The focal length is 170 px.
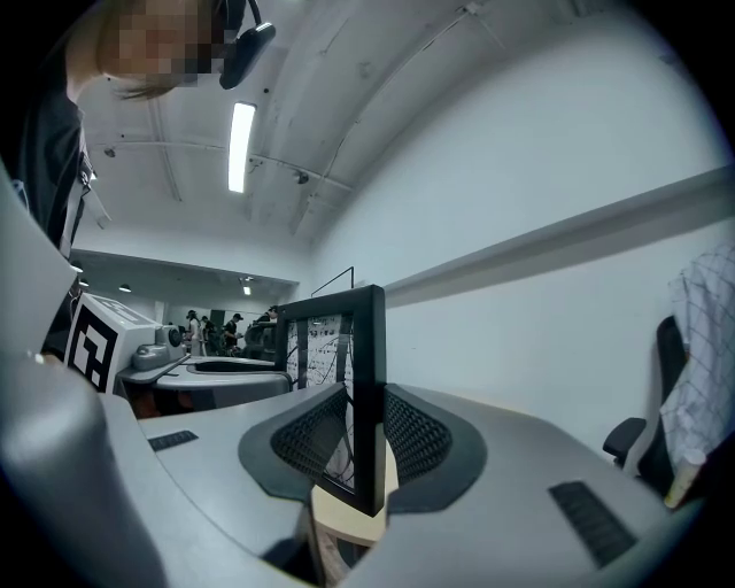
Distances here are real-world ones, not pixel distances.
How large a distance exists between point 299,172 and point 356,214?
3.080 feet

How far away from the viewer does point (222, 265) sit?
104.04 inches

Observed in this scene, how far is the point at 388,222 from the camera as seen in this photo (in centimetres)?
153.6

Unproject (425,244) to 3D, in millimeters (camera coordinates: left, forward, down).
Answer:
(-410, 1141, -357)

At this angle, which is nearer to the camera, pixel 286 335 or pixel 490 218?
pixel 286 335

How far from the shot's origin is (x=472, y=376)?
882mm

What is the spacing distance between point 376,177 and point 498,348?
2096 mm

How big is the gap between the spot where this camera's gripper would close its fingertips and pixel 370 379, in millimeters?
13

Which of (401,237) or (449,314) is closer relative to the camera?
(449,314)

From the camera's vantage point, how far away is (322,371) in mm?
115

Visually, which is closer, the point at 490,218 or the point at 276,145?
the point at 490,218

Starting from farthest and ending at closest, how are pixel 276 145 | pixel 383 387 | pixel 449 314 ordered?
pixel 276 145
pixel 449 314
pixel 383 387

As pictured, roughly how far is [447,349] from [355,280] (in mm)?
1198

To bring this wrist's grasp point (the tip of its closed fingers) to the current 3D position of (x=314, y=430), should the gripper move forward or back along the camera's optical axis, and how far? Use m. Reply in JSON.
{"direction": "back", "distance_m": 0.037}

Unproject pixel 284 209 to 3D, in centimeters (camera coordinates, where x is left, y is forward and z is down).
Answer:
(159.3, 296.9, -166.4)

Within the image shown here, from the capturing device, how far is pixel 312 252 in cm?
365.1

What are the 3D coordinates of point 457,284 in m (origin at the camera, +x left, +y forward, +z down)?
(-0.603, 1.066, -0.074)

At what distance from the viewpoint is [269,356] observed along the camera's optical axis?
948mm

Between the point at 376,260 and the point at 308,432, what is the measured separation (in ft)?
5.284

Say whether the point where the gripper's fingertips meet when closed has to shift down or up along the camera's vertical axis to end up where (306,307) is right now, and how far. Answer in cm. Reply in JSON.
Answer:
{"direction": "up", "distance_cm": 4.4}

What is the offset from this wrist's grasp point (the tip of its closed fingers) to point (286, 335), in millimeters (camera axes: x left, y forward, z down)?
(61, 32, -18)

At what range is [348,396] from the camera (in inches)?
4.07

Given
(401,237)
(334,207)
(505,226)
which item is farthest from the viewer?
(334,207)

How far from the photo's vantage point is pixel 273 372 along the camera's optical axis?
0.414 ft

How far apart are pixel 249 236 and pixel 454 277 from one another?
3.698 m

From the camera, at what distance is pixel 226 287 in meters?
4.039

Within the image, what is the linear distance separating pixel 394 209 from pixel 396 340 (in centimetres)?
118.8
